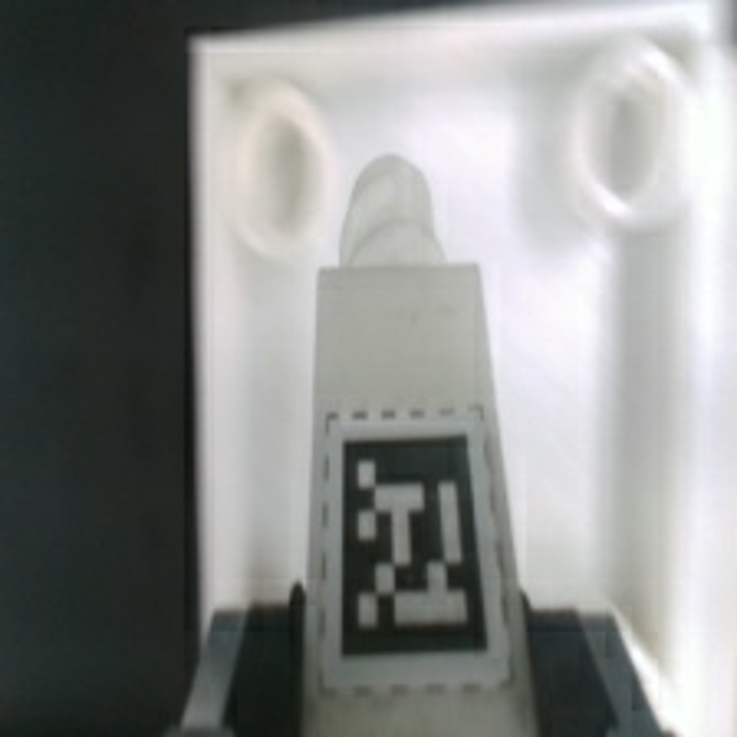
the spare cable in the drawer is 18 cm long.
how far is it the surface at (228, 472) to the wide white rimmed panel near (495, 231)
114 mm.

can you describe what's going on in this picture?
a pale tapered piece with a rounded tip and a black and white marker on it points up the middle of the view, with dark parts on either side at the bottom. behind it is a white panel with a raised rim and two oval ring shapes near its top corners. the area on the left is dark and plain.

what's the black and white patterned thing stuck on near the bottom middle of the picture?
a square-patterned marker tag

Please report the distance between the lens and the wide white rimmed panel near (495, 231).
194 mm.

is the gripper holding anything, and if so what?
it looks like a pale tapered piece with a rounded tip and a marker tag is held between the dark parts at the bottom.

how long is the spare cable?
18 cm

